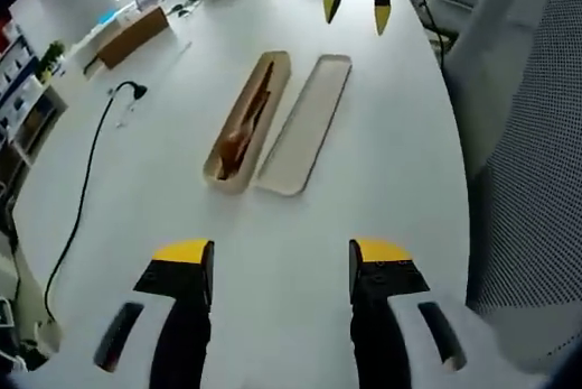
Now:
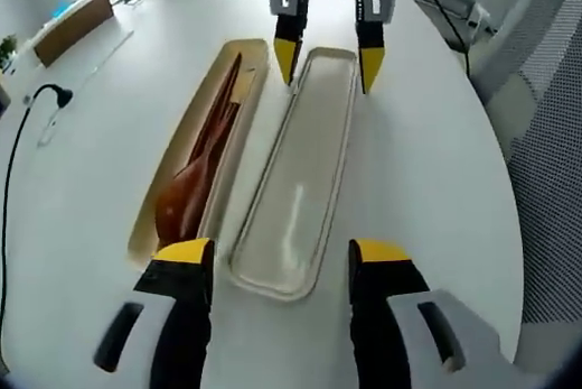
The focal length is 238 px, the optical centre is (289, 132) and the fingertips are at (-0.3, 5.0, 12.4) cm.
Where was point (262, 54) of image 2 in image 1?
[286, 62]
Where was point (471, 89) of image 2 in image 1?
[442, 81]
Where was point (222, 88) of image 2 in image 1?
[260, 85]
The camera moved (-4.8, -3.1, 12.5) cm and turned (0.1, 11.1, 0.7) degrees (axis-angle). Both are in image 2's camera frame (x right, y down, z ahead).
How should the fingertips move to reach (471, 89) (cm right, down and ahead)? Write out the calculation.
Same point in image 1: (442, 81)
Lens distortion: too large to triangulate
Depth ≈ 21.3 cm
Right of the camera ≈ 21.2 cm
Down from the camera ≈ -5.1 cm
From the fingertips = (right, down, depth) - fingertips = (21.2, -5.1, 21.3) - (-0.3, 5.0, 12.4) = (21.5, -10.1, 8.9) cm
Between the fingers? no
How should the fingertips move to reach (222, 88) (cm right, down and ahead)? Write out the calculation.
Same point in image 1: (260, 85)
Lens distortion: too large to triangulate
Depth ≈ 22.3 cm
Right of the camera ≈ -6.6 cm
Down from the camera ≈ -4.4 cm
From the fingertips = (right, down, depth) - fingertips = (-6.6, -4.4, 22.3) - (-0.3, 5.0, 12.4) = (-6.3, -9.4, 9.9) cm
Between the fingers? no
